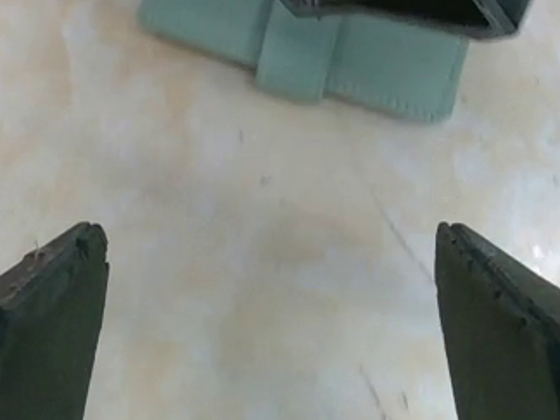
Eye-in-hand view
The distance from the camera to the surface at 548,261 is 0.237 m.
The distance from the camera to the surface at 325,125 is 0.244 m.
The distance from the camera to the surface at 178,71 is 0.246 m.
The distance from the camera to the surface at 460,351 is 0.131 m.
